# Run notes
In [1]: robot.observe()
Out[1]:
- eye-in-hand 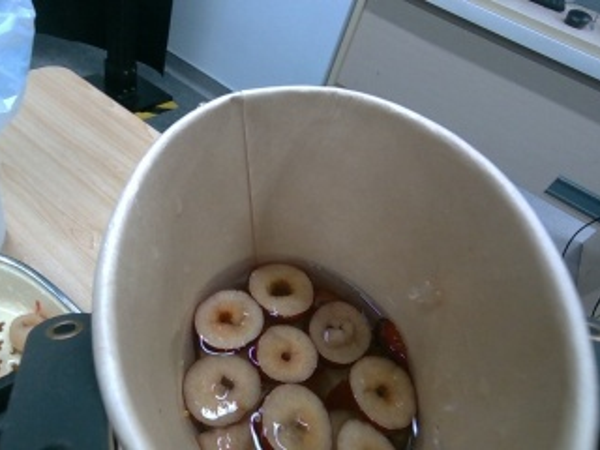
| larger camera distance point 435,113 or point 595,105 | Point 435,113. |
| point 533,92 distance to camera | 1.19 meters. |
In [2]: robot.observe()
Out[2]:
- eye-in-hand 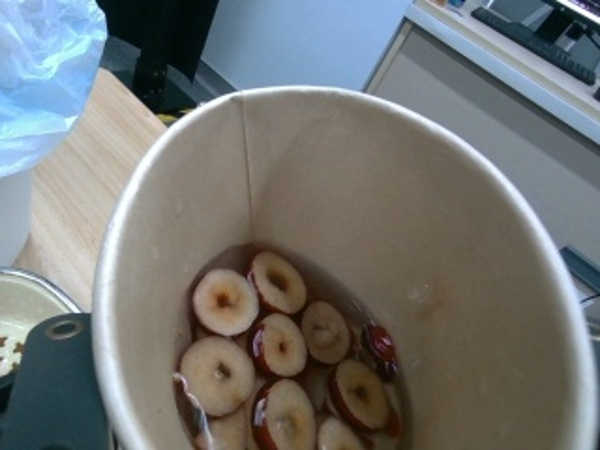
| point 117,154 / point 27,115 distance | 0.28 meters. |
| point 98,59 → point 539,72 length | 1.27 meters. |
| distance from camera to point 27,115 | 0.20 meters. |
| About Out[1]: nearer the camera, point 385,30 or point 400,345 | Point 400,345. |
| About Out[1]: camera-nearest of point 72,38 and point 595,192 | Point 595,192. |
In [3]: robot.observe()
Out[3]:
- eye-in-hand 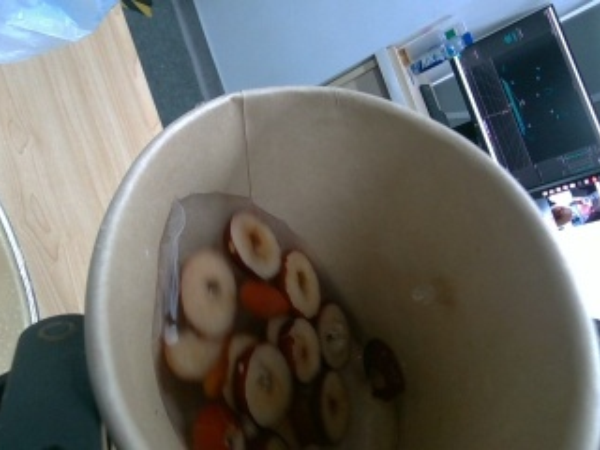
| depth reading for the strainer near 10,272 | 0.19 meters. |
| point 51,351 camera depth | 0.06 meters. |
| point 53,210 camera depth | 0.34 meters. |
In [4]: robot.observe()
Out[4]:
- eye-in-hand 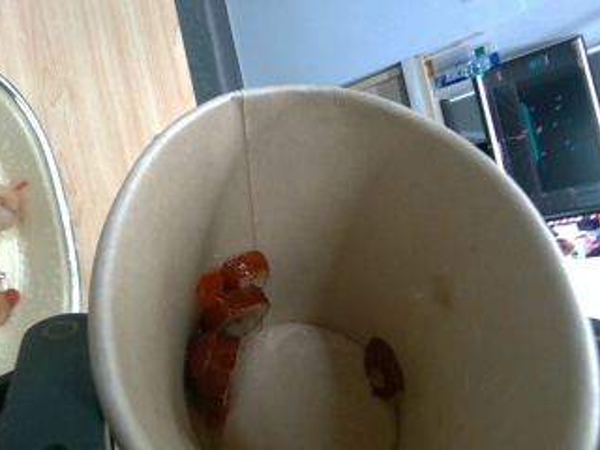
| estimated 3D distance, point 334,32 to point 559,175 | 0.96 meters. |
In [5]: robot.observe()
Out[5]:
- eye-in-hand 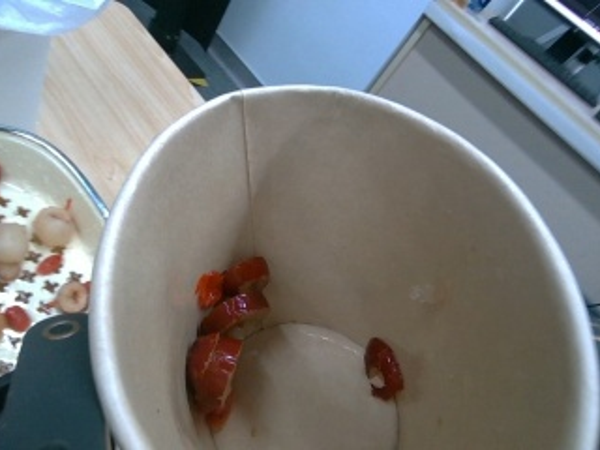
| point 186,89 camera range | 0.53 meters. |
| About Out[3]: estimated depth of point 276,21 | 1.49 meters. |
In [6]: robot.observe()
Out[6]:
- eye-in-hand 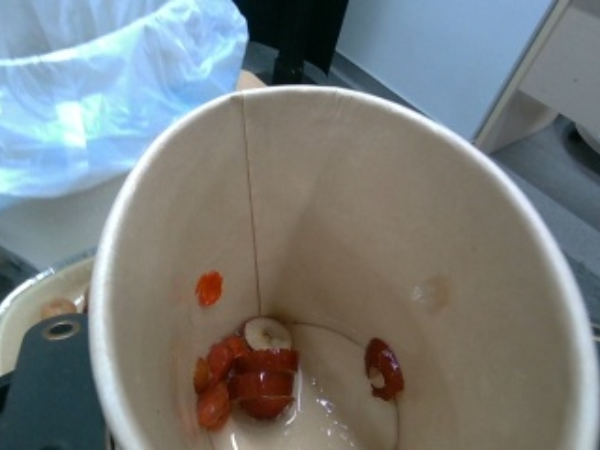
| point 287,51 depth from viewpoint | 1.62 meters. |
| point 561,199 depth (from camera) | 1.55 meters. |
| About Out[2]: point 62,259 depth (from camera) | 0.35 meters. |
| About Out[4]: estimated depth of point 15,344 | 0.16 meters. |
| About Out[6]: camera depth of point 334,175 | 0.10 meters. |
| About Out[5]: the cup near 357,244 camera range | 0.11 meters. |
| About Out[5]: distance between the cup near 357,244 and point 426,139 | 0.04 meters. |
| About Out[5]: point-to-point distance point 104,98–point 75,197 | 0.28 meters. |
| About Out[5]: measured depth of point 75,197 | 0.21 meters. |
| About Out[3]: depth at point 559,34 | 1.48 meters. |
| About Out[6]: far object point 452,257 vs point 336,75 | Point 336,75. |
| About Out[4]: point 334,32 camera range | 1.43 meters. |
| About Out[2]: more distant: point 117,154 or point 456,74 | Point 456,74. |
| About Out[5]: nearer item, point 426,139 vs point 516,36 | Point 426,139. |
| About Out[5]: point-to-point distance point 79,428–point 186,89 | 0.53 meters. |
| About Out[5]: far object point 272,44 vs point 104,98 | Point 272,44. |
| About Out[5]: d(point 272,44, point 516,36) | 0.87 meters. |
